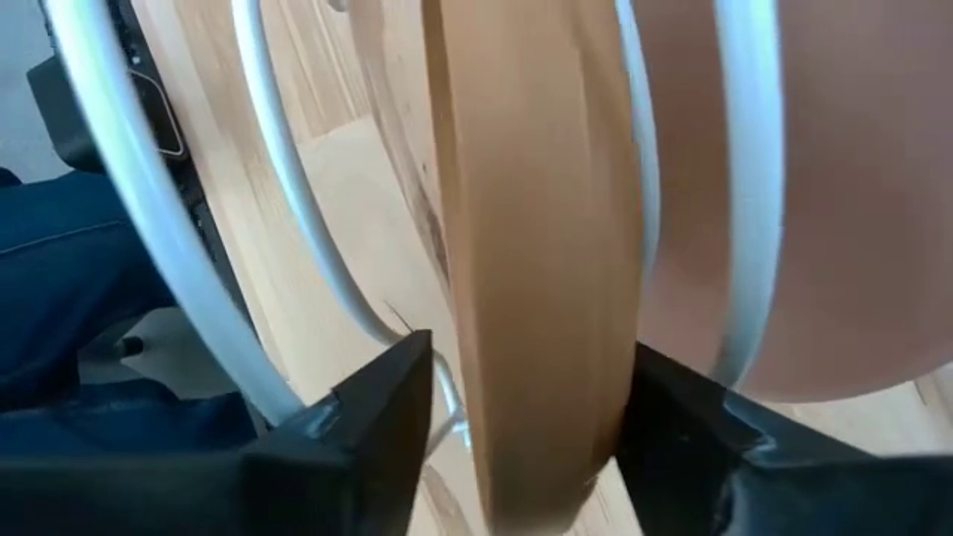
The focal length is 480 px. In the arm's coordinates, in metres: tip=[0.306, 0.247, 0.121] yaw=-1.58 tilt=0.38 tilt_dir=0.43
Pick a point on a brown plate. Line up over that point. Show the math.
Brown plate: at (521, 224)
Going straight down, the gripper lands at: (524, 348)
Error right in the picture ~ 0.003 m
Error up in the picture ~ 0.024 m
Picture right, in the arm's axes = (cos(yaw), sin(yaw)) = (cos(-1.58), sin(-1.58)) = (-0.009, -1.000)
Picture up, in the arm's axes = (-sin(yaw), cos(yaw)) = (1.000, -0.009)
Move = error right * picture right + error up * picture up = 0.003 * (-0.009, -1.000) + 0.024 * (1.000, -0.009) = (0.024, -0.003) m
Target = tip + move = (0.306, 0.247) + (0.024, -0.003) = (0.330, 0.244) m
Distance to move = sqrt(0.024**2 + (-0.003)**2) = 0.024 m
Lined up already (within 0.02 m)? 0.024 >= 0.02, so no
